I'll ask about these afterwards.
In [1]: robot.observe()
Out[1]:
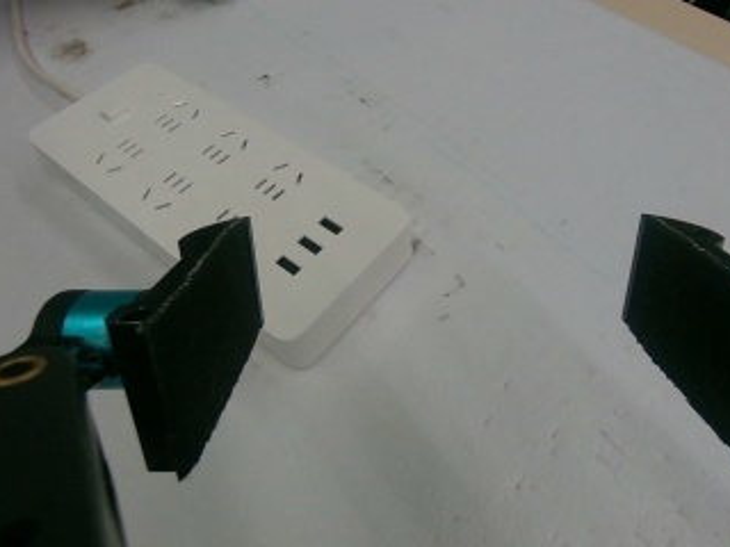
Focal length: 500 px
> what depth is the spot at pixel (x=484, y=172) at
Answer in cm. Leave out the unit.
28.4
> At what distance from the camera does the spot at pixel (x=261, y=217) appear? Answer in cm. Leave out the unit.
24.1
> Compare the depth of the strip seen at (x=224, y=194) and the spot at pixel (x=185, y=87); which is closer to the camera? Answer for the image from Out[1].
strip seen at (x=224, y=194)
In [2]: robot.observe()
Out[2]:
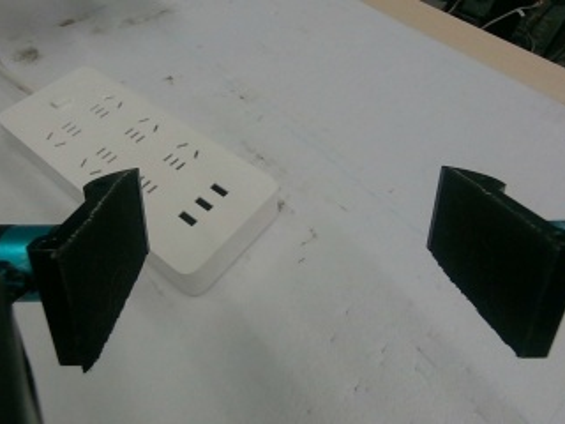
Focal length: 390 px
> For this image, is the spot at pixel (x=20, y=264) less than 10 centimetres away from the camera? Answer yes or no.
Yes.
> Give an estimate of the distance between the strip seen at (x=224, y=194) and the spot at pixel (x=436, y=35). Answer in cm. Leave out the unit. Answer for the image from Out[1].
21.6
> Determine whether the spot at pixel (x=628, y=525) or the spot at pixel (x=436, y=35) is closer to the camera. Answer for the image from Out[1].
spot at pixel (x=628, y=525)
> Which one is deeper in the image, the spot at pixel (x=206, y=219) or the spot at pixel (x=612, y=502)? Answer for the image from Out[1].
spot at pixel (x=206, y=219)
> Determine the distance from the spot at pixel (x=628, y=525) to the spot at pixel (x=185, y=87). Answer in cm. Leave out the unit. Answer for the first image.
31.6
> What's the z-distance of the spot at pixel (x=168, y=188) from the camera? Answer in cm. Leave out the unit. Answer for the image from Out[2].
24.2
